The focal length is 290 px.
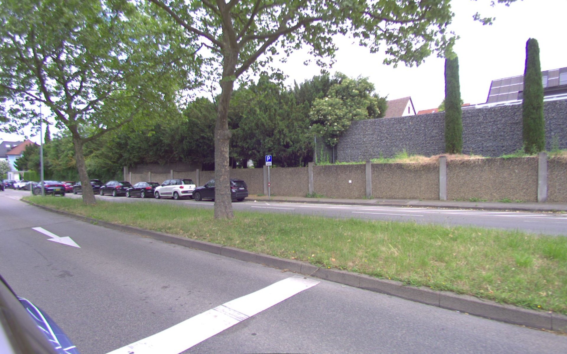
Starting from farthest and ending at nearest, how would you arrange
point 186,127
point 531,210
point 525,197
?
point 186,127
point 525,197
point 531,210

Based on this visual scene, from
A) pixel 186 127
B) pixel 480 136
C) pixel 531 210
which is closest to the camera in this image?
pixel 531 210

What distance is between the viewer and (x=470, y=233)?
624 centimetres

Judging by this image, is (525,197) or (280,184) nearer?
(525,197)

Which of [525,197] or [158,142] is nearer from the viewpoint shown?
[525,197]

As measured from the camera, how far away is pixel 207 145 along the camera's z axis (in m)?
25.4

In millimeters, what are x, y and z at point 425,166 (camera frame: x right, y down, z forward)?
(7973, -513, 16066)

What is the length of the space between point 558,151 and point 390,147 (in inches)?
336

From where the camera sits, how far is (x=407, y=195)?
16.7 meters

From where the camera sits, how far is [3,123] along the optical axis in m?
17.6

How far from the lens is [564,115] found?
15.3 metres

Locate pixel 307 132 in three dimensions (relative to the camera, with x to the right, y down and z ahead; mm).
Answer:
(2020, -2960, 20781)

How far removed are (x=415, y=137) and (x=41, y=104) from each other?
22563mm

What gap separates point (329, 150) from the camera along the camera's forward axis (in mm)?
22198

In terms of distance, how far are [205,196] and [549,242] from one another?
61.4ft

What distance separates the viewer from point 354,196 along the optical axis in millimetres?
18490

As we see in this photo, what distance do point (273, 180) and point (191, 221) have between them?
44.8ft

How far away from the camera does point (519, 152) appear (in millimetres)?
13905

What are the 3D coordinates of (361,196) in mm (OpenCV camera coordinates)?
(5107, 1230, 18174)

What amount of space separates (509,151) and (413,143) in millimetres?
4994

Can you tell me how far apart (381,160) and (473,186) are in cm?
503

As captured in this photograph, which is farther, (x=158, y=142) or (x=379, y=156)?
(x=158, y=142)

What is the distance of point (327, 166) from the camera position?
19.5 metres
